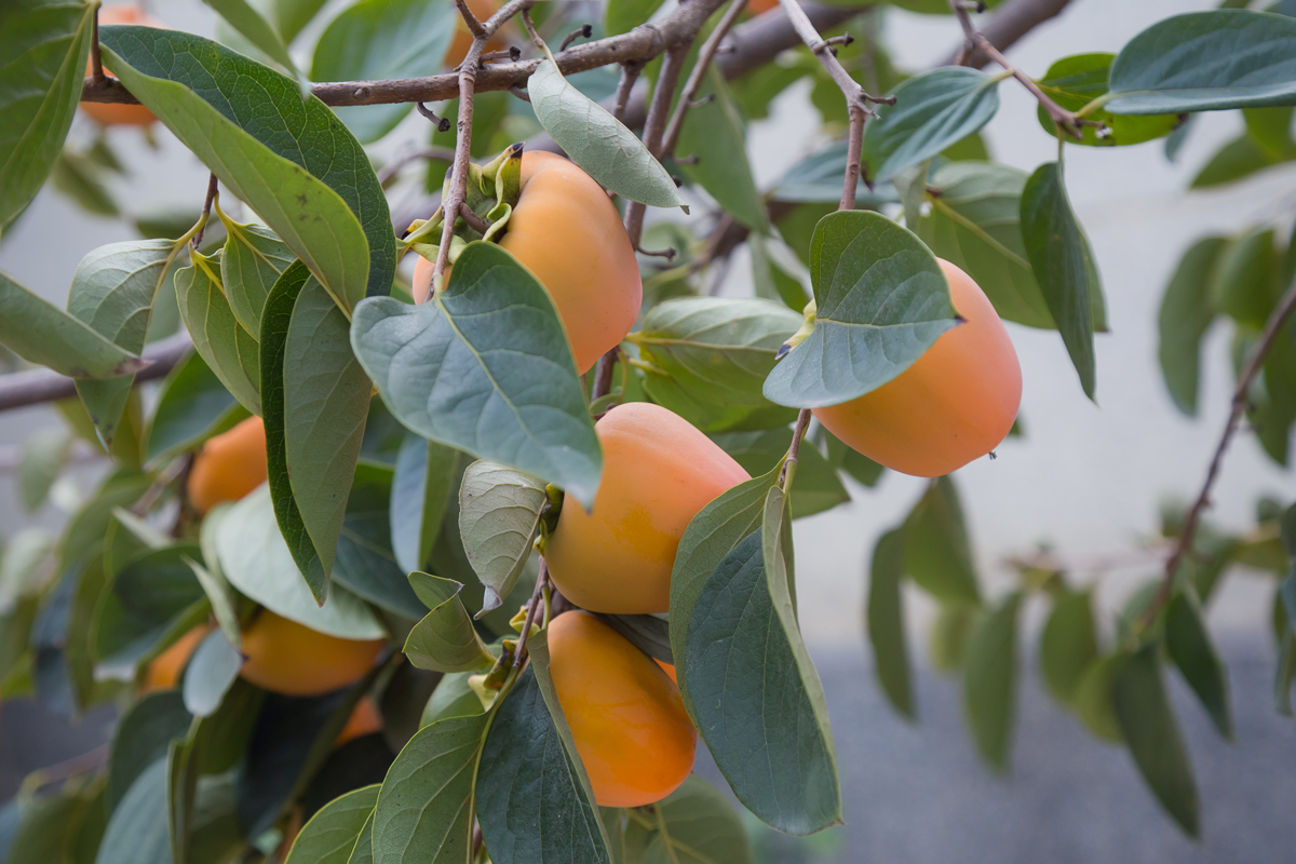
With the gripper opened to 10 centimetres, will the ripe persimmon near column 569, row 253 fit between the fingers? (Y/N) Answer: Y
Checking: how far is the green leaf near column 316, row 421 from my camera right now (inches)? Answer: About 12.2 inches from the camera.
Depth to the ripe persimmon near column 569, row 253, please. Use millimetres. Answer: Its depth is about 335 millimetres.
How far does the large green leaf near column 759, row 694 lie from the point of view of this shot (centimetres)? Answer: Roughly 33.5 centimetres from the viewpoint.
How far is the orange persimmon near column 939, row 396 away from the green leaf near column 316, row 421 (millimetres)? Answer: Just about 192 millimetres.
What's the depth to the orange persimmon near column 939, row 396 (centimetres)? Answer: Looks like 34.9 centimetres.
